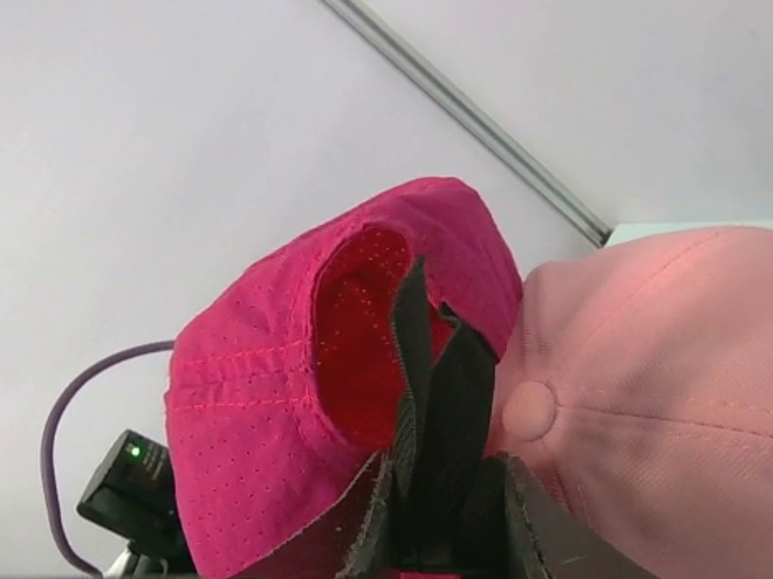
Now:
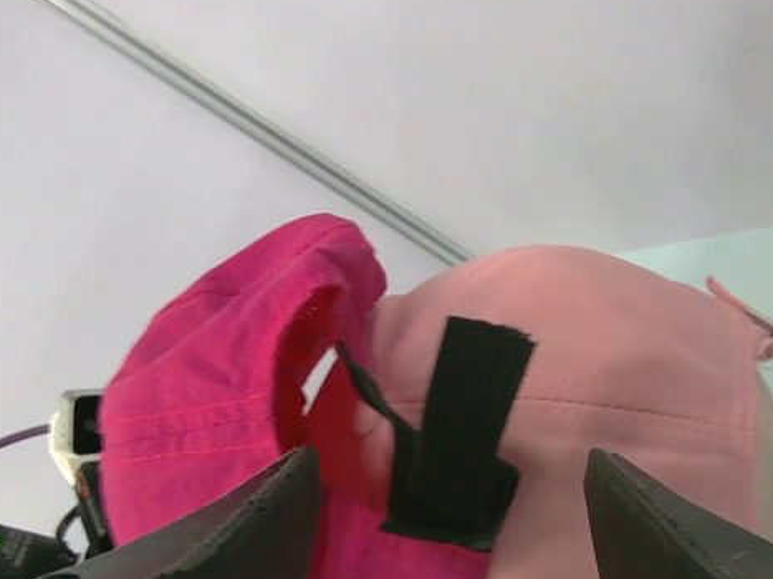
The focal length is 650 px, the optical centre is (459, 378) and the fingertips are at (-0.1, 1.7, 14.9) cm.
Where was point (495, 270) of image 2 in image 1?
[707, 256]
